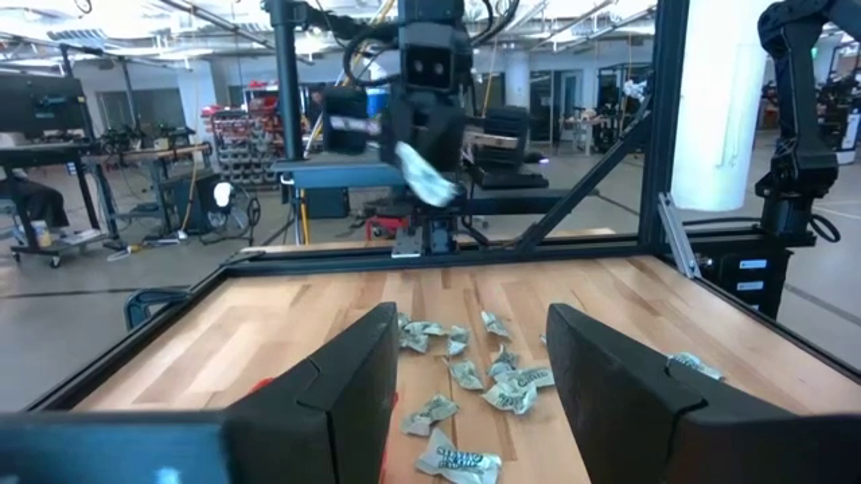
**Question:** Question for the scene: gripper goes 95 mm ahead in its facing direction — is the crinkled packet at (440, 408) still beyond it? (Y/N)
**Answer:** Y.

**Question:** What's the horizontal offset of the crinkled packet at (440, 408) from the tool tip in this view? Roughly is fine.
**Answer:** 6 mm left.

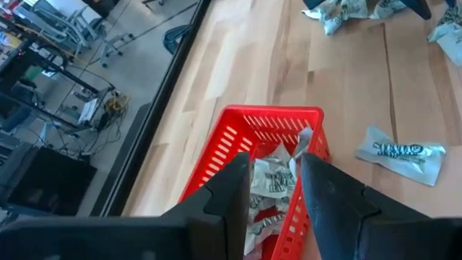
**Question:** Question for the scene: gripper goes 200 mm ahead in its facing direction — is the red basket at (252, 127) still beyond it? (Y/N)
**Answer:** N.

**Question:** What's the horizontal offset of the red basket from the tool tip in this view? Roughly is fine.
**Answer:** 10 mm left.

